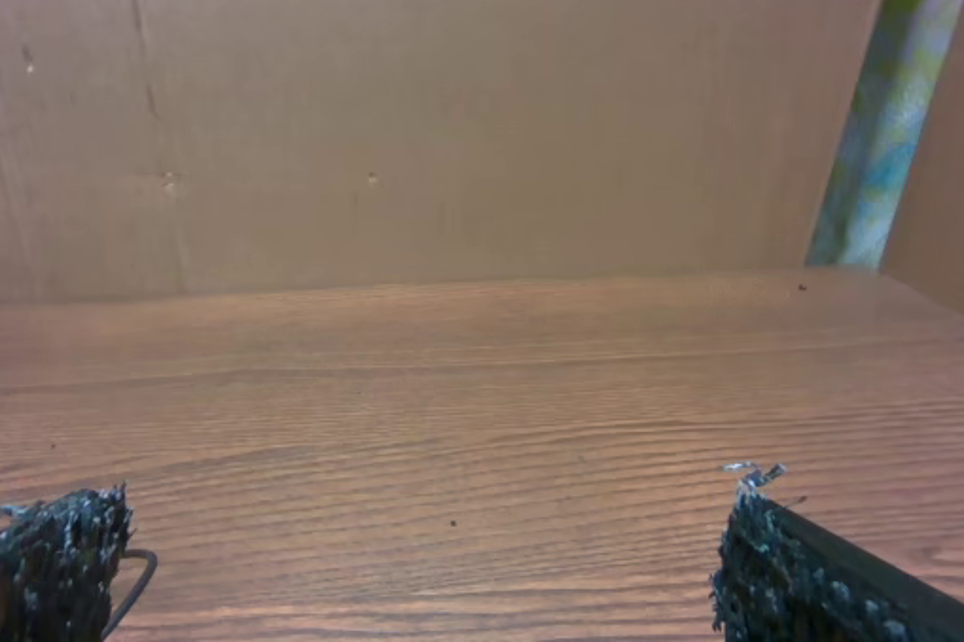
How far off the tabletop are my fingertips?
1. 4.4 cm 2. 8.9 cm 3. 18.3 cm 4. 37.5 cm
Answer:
3
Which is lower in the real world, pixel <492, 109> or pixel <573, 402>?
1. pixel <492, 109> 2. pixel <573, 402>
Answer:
2
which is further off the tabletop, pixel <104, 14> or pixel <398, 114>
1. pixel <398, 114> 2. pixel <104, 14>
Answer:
2
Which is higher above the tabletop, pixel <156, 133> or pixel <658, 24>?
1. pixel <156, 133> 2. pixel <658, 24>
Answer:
2
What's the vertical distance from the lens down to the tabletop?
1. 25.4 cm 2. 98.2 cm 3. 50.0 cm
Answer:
1
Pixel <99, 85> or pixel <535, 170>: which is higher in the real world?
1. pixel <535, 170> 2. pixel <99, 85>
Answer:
2
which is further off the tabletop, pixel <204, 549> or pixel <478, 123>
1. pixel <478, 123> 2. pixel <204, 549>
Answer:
1
